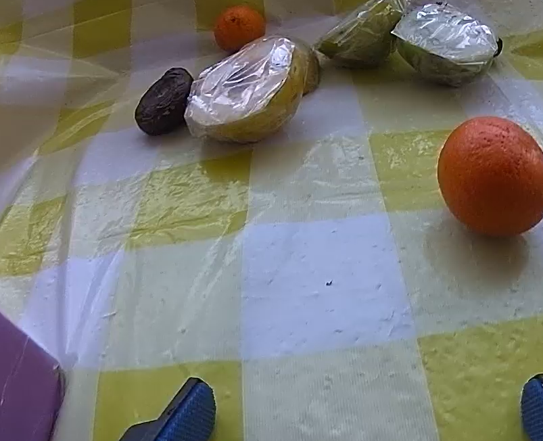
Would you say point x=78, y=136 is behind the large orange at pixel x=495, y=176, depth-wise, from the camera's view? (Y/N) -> Y
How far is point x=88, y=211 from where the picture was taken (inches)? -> That's 8.1 inches.
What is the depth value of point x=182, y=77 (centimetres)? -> Its depth is about 23.5 centimetres.
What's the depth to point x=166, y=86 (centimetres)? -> Around 23.6 centimetres.
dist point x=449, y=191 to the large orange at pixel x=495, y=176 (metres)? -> Approximately 0.018 metres.
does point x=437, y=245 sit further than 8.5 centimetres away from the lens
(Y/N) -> Y
